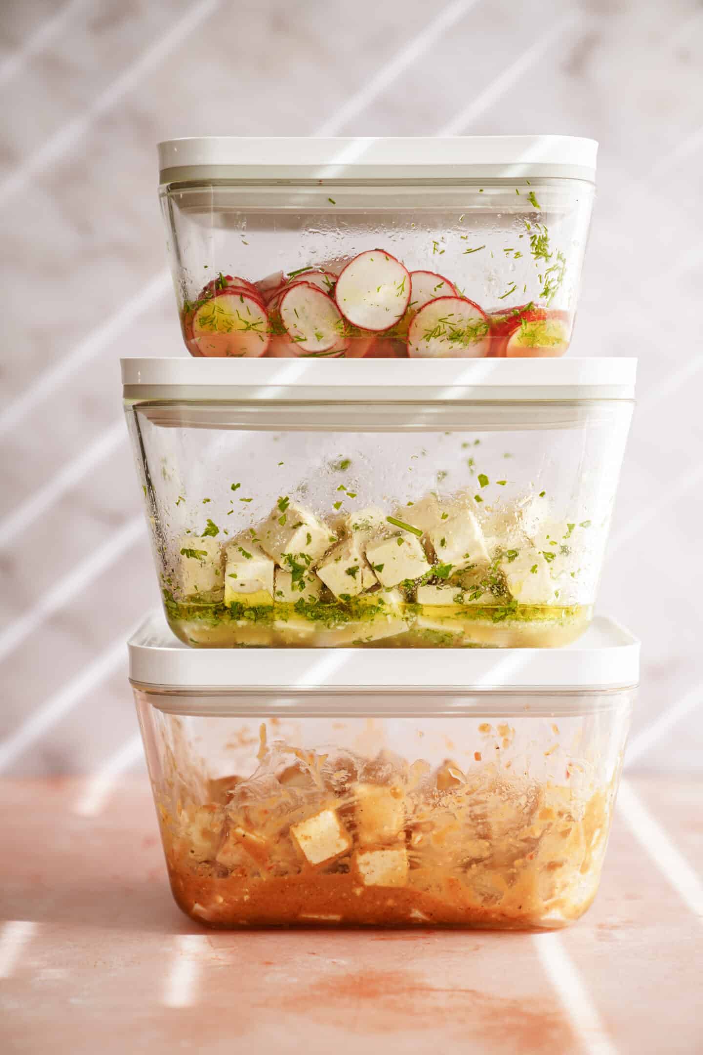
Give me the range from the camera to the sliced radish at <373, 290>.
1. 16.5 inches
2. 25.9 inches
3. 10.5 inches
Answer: 2
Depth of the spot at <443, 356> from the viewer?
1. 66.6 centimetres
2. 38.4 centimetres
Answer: 1
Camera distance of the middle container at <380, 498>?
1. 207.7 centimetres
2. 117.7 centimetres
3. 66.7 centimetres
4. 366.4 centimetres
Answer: 3
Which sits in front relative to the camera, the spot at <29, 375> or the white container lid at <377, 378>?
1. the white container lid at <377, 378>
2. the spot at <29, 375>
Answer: 1
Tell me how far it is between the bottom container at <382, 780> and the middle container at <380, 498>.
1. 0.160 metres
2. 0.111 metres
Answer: 2
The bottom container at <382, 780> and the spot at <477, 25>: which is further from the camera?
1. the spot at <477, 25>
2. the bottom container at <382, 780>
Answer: 1
